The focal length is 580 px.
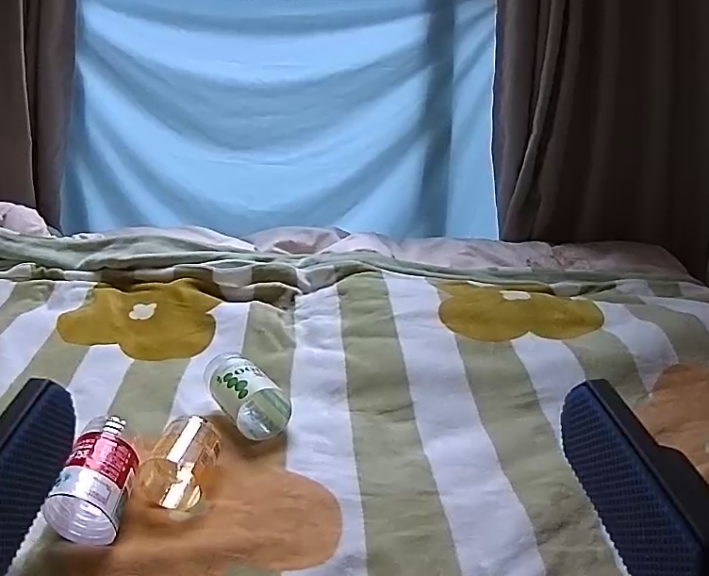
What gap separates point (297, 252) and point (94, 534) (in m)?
0.763

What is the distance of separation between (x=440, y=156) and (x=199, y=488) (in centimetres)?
108.1

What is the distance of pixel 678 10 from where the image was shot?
1093 mm

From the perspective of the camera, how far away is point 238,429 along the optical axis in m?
0.609

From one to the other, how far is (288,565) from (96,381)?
370mm

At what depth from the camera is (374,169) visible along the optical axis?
138.7 cm

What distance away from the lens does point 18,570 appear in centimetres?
37.1

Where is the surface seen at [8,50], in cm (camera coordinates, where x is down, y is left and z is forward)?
(-49.6, 74.6, 101.0)

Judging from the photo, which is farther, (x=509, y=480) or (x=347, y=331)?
(x=347, y=331)

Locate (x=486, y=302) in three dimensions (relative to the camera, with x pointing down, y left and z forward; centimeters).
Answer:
(2.3, -19.3, 84.0)

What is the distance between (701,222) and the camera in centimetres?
121.8

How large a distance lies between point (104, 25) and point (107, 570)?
124.9 centimetres

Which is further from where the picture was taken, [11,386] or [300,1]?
[300,1]

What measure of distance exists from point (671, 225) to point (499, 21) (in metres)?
0.647

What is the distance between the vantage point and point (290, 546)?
44.3 centimetres

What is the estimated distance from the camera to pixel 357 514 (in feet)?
1.601

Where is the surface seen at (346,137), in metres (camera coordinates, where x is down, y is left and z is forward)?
(-0.359, 0.017, 1.355)

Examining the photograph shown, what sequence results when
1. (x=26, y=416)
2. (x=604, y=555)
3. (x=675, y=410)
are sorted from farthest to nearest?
(x=675, y=410) → (x=604, y=555) → (x=26, y=416)

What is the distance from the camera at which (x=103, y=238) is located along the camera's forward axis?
98.7cm

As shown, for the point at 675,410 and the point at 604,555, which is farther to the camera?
the point at 675,410

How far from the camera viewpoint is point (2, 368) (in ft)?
2.112

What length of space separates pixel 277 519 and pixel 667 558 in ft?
1.453

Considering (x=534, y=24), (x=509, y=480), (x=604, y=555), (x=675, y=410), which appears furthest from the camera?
(x=534, y=24)
